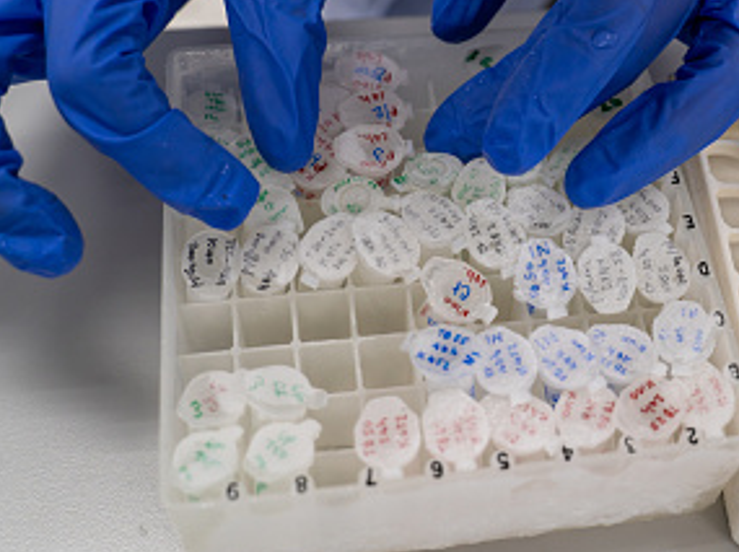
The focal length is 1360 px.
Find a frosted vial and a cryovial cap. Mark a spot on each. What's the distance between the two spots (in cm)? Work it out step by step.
Frosted vial: pixel (455, 428), depth: about 27.7 cm
Cryovial cap: pixel (387, 436), depth: about 27.5 cm
Offset across the image: about 1.4 cm
Depth offset = 27.7 - 27.5 = 0.2 cm
Straight-line distance = sqrt(offset across the image^2 + depth offset^2) = sqrt(1.4^2 + 0.2^2) = 1.4 cm
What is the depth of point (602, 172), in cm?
30.6
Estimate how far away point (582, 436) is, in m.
0.279
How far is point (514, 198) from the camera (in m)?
0.318
